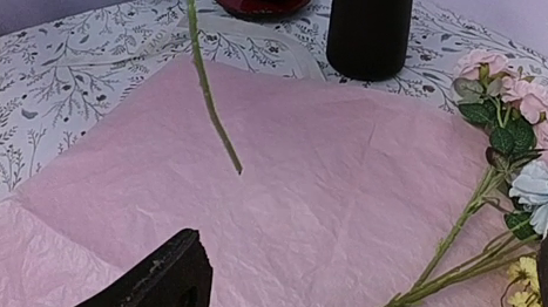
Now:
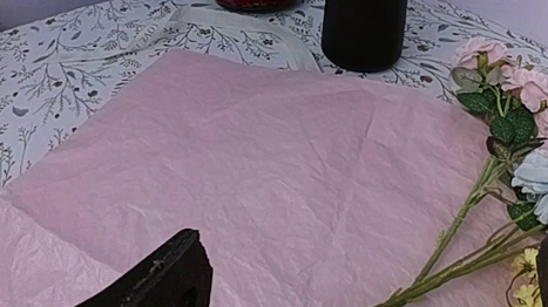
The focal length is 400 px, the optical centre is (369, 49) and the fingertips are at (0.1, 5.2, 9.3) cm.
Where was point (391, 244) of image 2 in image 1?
[391, 250]
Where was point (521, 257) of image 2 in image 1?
[516, 265]
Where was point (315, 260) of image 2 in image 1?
[317, 265]
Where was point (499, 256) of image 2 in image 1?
[495, 263]
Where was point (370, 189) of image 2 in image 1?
[372, 196]
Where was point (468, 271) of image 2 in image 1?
[465, 277]
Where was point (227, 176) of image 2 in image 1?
[233, 182]
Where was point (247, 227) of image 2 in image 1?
[252, 232]
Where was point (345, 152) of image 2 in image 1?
[348, 161]
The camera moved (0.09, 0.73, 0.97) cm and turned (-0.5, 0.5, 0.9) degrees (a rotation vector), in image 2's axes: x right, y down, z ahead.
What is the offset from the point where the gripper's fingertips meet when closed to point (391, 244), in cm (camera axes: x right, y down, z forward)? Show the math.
In image 1: (391, 250)
Lens distortion: too large to triangulate
Depth by eye ~ 26.3 cm
Right of the camera ~ 1.6 cm
Down from the camera ~ 14.0 cm
Offset = (right, down, depth) - fingertips = (1.6, 14.0, 26.3) - (0.1, 5.2, 9.3) = (1.5, 8.8, 17.0) cm
Is that point where the fingertips would close? no
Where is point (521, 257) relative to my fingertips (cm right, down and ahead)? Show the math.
In image 1: (516, 265)
Lens distortion: too large to triangulate
Depth by eye ~ 23.7 cm
Right of the camera ~ 10.5 cm
Down from the camera ~ 14.4 cm
Offset = (right, down, depth) - fingertips = (10.5, 14.4, 23.7) - (0.1, 5.2, 9.3) = (10.4, 9.2, 14.4) cm
Is that point where the fingertips would close? no
